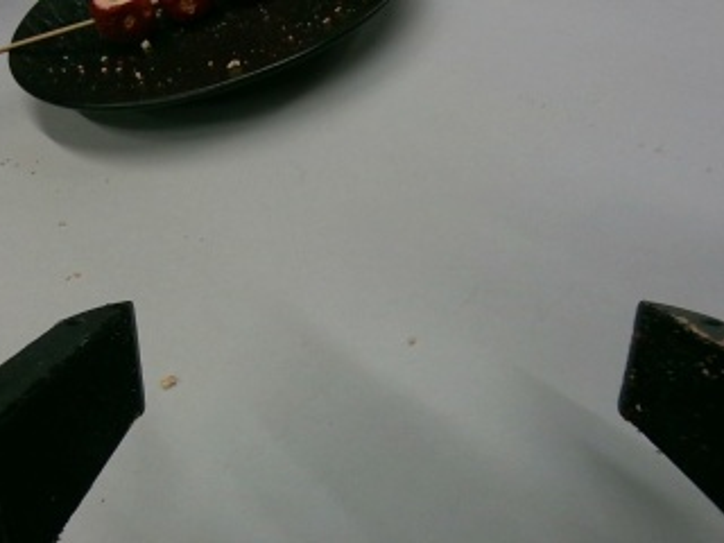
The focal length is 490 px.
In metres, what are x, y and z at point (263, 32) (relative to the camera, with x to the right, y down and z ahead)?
(-0.045, -0.110, 0.223)

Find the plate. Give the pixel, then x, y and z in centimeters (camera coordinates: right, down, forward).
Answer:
[195, 69], at (-7.3, -8.9, 21.1)

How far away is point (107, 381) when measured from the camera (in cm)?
7.6

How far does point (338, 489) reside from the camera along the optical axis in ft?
0.371

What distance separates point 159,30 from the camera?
244 mm

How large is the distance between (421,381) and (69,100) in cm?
17.8

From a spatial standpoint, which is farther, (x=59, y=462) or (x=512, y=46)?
(x=512, y=46)

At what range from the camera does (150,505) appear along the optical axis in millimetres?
116

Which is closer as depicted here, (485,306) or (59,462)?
(59,462)

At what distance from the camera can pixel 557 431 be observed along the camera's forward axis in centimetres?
11.5

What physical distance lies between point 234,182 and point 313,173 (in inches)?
1.20

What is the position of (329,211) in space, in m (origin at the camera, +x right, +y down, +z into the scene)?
(-0.011, -0.020, 0.166)

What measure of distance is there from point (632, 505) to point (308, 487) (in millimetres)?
69

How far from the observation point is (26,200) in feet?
0.636

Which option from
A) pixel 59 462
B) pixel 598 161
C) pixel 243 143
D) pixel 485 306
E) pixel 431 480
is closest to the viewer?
pixel 59 462

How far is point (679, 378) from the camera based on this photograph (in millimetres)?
78

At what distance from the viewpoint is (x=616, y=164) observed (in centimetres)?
16.1

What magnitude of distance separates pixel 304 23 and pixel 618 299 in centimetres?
17.2
